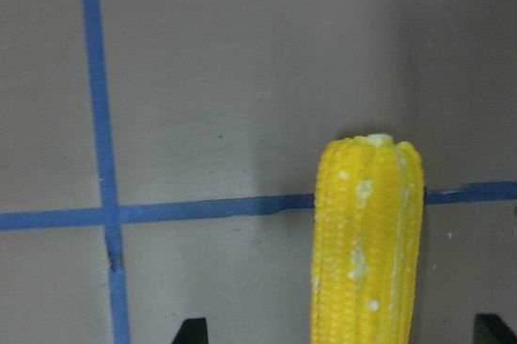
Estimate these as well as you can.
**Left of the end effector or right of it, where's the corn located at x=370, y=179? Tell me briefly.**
My answer: right.

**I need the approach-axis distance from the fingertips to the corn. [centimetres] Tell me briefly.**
Around 3.5 centimeters forward.

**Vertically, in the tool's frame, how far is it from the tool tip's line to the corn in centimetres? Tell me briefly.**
Moving 5.0 centimeters up aligns it.

